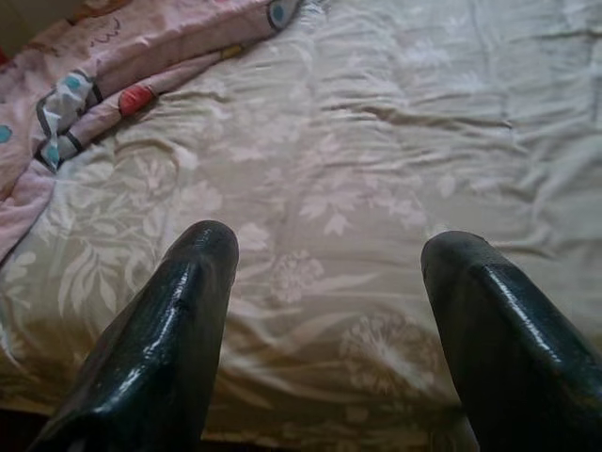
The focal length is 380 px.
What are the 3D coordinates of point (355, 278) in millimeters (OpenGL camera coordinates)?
(58, -53, -387)

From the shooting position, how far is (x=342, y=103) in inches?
22.69

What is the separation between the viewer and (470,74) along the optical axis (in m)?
0.562

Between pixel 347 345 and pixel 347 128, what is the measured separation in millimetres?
310

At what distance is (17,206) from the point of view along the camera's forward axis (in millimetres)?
507

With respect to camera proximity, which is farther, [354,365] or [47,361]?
[47,361]

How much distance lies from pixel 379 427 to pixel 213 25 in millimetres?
697

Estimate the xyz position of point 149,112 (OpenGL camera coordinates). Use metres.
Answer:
(-0.257, 0.197, -0.652)

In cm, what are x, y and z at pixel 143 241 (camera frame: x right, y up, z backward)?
(-19.0, -1.8, -46.5)

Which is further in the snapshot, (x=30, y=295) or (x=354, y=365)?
(x=30, y=295)

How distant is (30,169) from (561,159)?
2.249ft

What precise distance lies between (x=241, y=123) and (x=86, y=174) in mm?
250

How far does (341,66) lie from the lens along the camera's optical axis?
641mm

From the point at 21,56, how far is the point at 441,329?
107.1cm

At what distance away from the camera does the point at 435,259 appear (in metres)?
0.096

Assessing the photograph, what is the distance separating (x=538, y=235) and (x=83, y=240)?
0.529 metres

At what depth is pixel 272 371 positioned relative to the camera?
14.58 inches

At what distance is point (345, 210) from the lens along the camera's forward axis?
0.443m

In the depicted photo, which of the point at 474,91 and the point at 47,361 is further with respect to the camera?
the point at 474,91

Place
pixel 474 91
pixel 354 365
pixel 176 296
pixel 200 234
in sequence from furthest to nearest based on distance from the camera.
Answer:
pixel 474 91 → pixel 354 365 → pixel 200 234 → pixel 176 296

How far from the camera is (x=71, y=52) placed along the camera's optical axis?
32.30 inches

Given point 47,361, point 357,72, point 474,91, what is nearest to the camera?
point 47,361

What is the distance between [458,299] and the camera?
81 millimetres
